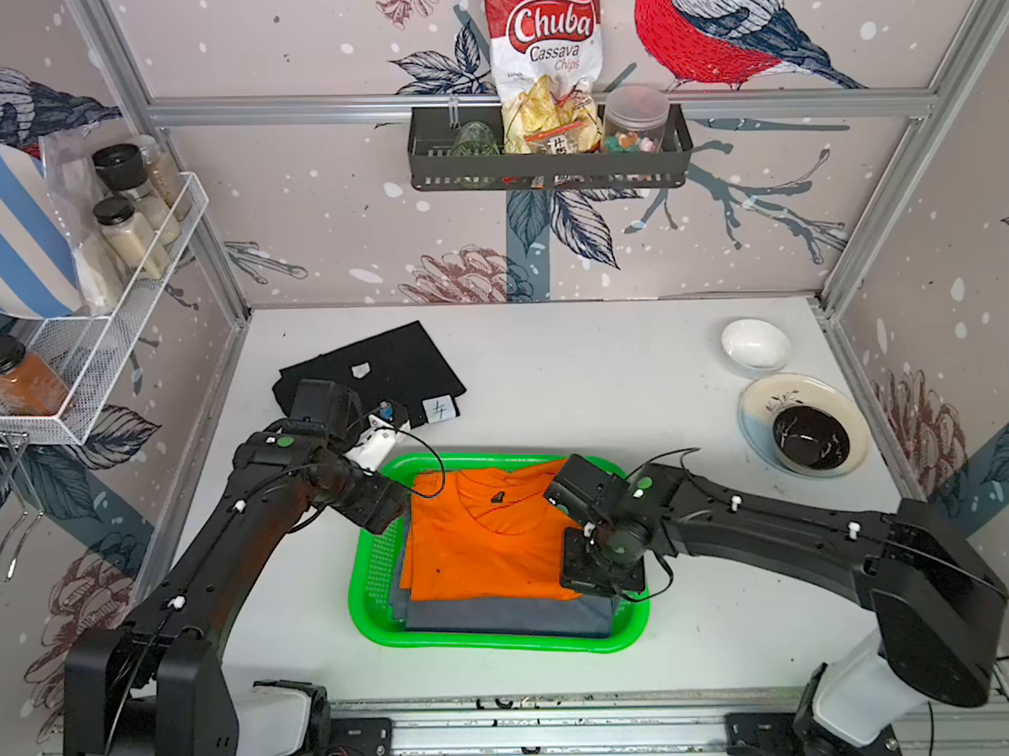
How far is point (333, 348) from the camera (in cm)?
116.0
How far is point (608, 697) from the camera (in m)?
0.812
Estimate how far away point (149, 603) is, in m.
0.444
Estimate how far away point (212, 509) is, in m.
0.968
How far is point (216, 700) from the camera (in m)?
0.426
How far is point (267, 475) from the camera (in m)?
0.564
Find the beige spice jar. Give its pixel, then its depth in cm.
(138, 247), 78.4 cm
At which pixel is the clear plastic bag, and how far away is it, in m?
(74, 186), 0.717 m
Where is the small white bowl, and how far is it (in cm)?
(751, 344), 112.7 cm
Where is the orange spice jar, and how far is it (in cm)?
(18, 381), 61.9 cm
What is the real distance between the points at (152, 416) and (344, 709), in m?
0.530
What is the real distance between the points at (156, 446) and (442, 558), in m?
0.516
